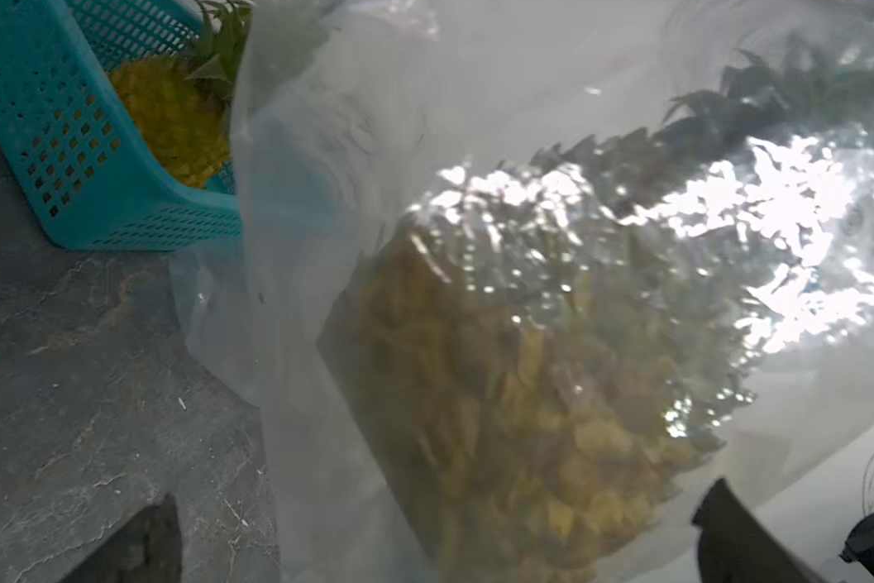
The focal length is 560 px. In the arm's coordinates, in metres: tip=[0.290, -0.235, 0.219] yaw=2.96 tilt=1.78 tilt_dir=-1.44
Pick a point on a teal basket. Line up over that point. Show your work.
Teal basket: at (48, 81)
Where the gripper would land: below the picture
Error right in the picture ≈ -0.224 m
Error up in the picture ≈ 0.270 m
Picture right, in the arm's axes = (cos(yaw), sin(yaw)) = (cos(2.96), sin(2.96)) = (-0.984, 0.181)
Picture up, in the arm's axes = (-sin(yaw), cos(yaw)) = (-0.181, -0.984)
Move = error right × picture right + error up × picture up = -0.224 × (-0.984, 0.181) + 0.270 × (-0.181, -0.984) = (0.172, -0.306) m
Goal = tip + move = (0.290, -0.235) + (0.172, -0.306) = (0.462, -0.541) m
Length of the move = √(0.172² + (-0.306)²) = 0.351 m
Lined up before moving (within 0.02 m)? 0.351 ≥ 0.02, so no
